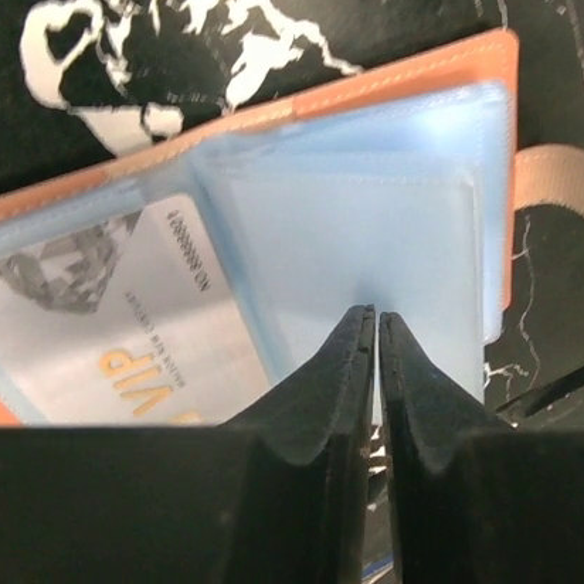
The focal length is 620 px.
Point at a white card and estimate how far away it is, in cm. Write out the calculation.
Position in the image: (99, 313)
Edges: (5, 375), (231, 296)
Size in pixels = sqrt((231 - 5)^2 + (375 - 296)^2) = 239 px
Actual size ≈ 5.5 cm
Depth = focal length * actual size / size in pixels = 620 * 5.5 / 239 = 14.3 cm
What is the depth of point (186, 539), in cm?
3.0
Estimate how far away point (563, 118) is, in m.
0.181
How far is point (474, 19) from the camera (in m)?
0.148
